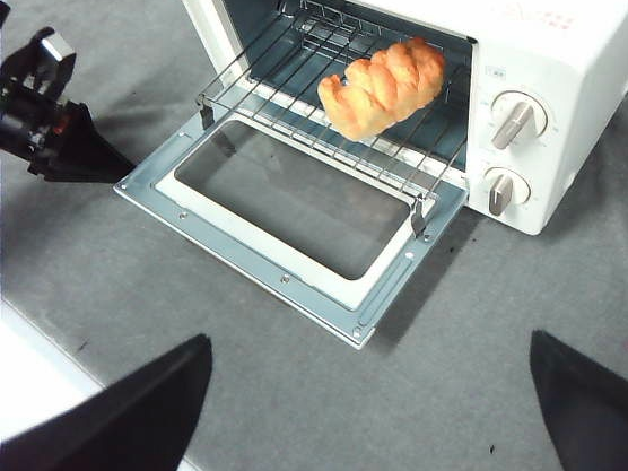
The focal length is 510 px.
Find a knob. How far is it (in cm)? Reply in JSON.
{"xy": [517, 114], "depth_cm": 31.0}
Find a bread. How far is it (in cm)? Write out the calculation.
Pixel: (395, 84)
Edges: (329, 117), (442, 55)
Apparent size = sqrt((442 - 329)**2 + (117 - 55)**2) = 129 px
Real size ~ 10.6 cm
Distance = focal length * real size / apparent size = 510 * 10.6 / 129 = 41.9 cm
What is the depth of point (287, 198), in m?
0.510
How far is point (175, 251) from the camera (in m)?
0.490
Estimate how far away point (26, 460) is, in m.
0.072
